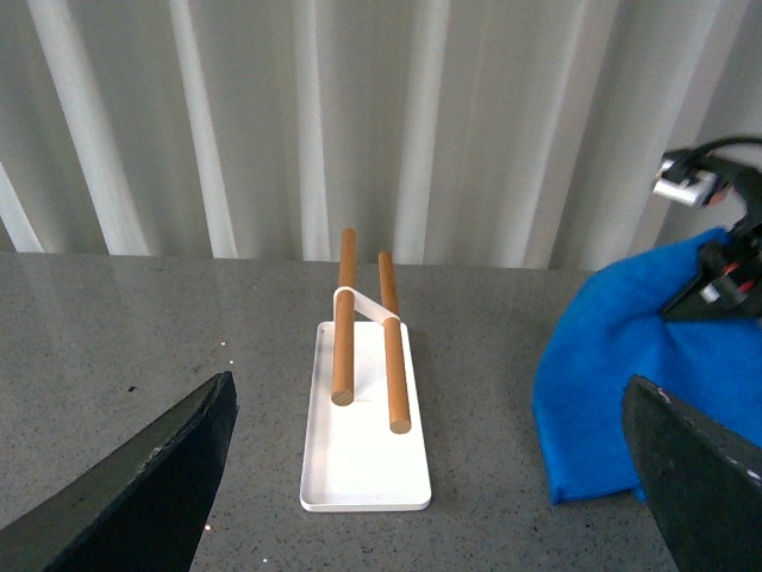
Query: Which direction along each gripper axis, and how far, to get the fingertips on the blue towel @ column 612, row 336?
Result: right: 16.7 cm, down: 13.8 cm, forward: 21.5 cm
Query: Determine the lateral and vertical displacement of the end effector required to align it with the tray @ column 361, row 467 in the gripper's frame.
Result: left: 2.5 cm, down: 26.5 cm
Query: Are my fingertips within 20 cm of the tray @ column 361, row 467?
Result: no
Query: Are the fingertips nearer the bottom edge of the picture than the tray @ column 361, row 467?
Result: no
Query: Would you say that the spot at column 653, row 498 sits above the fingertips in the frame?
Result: no
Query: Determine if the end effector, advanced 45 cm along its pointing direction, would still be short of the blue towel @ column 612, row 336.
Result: no
